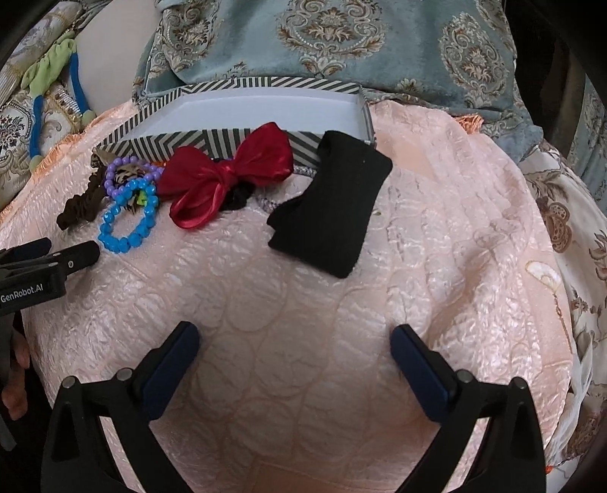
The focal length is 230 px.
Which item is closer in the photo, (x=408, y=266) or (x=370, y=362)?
(x=370, y=362)

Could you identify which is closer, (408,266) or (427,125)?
(408,266)

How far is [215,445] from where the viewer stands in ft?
0.234

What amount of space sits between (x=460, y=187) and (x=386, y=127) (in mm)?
136

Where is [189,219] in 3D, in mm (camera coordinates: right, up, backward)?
(-68, 26, -140)

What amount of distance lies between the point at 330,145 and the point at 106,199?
22.2 centimetres

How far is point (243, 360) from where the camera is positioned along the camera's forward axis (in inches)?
3.78

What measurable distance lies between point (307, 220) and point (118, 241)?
0.135 meters

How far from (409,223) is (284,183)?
102 millimetres

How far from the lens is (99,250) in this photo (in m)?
0.135

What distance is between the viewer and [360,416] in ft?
0.268

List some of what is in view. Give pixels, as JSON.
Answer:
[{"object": "blue-grey velvety fabric", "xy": [379, 49]}]

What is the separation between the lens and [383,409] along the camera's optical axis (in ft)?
0.272

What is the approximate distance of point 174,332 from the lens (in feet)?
0.290

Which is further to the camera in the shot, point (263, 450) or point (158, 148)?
point (158, 148)

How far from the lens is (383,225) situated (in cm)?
15.3

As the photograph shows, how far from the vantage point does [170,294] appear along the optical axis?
114 millimetres

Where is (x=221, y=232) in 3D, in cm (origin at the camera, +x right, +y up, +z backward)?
(-4.6, 1.7, -14.4)
